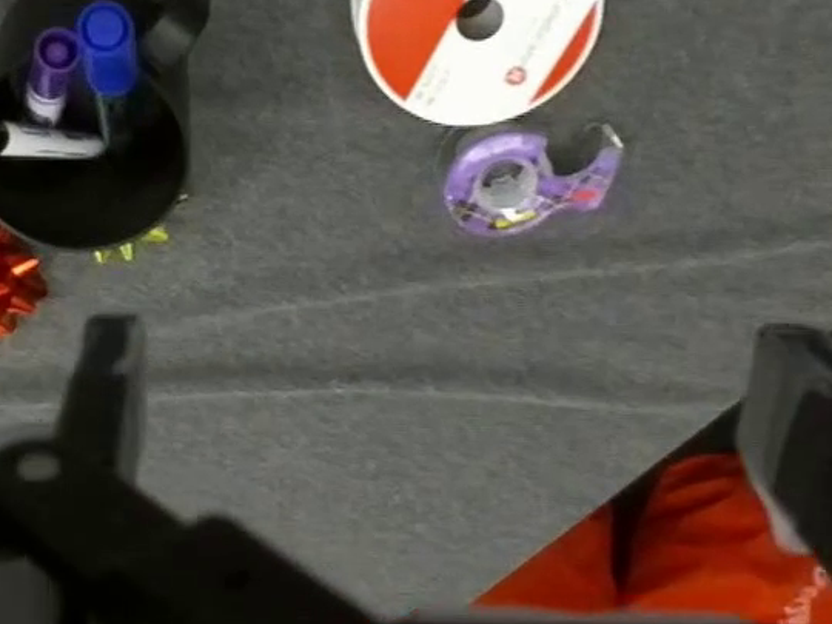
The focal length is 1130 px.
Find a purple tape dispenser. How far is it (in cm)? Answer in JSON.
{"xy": [509, 184], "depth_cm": 51.9}
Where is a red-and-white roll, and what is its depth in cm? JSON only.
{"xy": [479, 6], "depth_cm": 47.1}
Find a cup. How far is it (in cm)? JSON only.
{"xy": [77, 197], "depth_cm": 44.7}
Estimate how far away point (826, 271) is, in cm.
57.0
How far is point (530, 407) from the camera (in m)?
0.619
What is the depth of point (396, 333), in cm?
58.8
